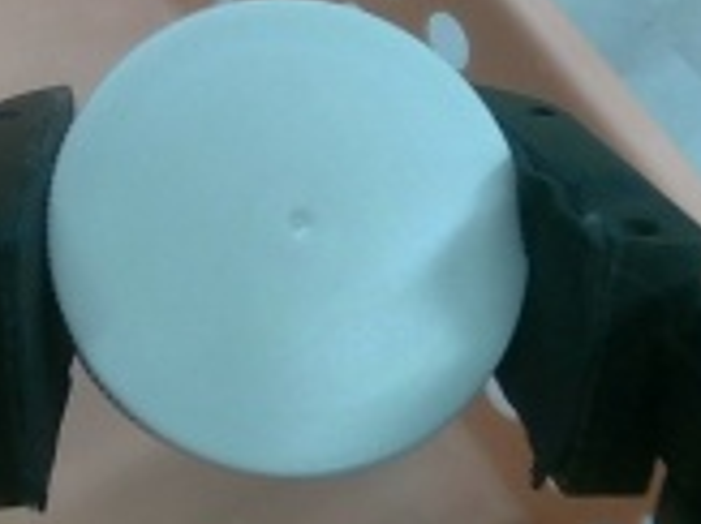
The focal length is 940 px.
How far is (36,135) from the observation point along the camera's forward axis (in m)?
0.083

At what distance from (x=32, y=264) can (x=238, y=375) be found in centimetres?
1.8

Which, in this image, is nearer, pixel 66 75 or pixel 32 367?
pixel 32 367

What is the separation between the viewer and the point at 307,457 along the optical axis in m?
0.070

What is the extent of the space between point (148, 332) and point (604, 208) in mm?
36

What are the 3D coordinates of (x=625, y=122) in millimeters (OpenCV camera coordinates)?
(33, -17, 117)

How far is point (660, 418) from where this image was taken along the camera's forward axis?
0.074 m

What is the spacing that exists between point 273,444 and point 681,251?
1.28 inches

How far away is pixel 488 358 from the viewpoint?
0.249 feet

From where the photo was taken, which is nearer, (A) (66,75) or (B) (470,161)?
(B) (470,161)

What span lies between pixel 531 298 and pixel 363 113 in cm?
2.1

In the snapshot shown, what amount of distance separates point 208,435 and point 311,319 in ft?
0.038

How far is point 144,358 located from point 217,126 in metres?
0.019

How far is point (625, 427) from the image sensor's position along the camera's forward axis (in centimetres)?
7.4

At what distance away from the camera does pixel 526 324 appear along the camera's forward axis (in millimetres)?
81

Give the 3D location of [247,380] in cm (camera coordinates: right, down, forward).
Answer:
(-0.8, 0.9, 6.9)

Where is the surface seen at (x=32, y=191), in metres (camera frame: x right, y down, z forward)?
(-0.026, -0.006, 0.073)

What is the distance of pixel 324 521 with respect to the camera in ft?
0.568

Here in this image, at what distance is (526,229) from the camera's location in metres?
0.081

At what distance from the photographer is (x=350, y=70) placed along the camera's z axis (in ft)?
0.246
